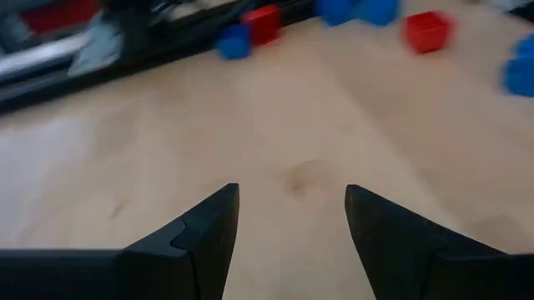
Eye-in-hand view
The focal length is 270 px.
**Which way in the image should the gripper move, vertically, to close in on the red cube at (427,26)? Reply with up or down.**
Up

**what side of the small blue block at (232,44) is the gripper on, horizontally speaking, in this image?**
Right

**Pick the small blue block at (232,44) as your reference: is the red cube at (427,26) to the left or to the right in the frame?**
Right

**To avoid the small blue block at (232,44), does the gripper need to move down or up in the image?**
Down

